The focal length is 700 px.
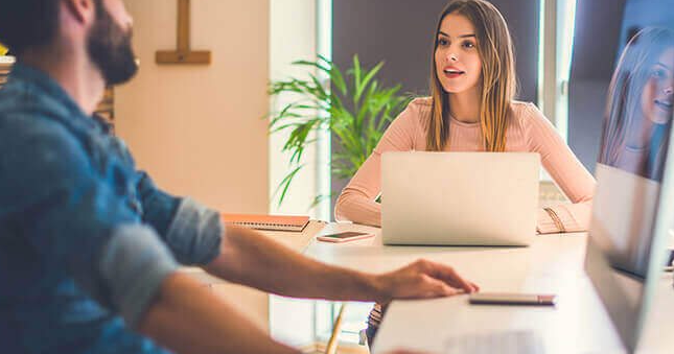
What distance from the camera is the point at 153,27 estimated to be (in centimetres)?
355

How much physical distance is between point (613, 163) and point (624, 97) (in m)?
0.13

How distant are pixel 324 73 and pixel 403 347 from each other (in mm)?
2951

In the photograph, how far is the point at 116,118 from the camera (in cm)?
370

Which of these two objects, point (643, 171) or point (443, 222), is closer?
point (643, 171)

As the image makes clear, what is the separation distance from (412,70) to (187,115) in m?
1.21

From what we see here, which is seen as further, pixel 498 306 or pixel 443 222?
pixel 443 222

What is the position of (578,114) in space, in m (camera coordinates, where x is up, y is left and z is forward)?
(0.32, -1.23, 3.57)

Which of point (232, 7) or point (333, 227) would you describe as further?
point (232, 7)

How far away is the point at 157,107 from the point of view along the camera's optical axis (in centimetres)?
363

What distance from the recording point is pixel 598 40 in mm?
3526

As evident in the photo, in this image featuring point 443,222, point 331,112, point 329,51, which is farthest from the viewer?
point 329,51

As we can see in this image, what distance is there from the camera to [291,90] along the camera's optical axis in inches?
128

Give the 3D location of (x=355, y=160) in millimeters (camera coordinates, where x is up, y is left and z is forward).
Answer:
(80, -90, 3366)

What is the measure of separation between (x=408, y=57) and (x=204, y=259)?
8.50 ft

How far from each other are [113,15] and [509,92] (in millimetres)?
1572

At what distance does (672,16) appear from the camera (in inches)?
40.8

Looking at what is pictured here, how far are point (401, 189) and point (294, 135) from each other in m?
1.56

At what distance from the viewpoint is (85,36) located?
1099 mm

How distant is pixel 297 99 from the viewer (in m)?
3.67

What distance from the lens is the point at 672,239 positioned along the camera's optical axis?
6.11 feet

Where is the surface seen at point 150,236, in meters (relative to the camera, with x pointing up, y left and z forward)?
(-0.08, 0.24, 0.90)

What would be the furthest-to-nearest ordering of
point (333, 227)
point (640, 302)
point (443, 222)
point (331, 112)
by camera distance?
point (331, 112) → point (333, 227) → point (443, 222) → point (640, 302)
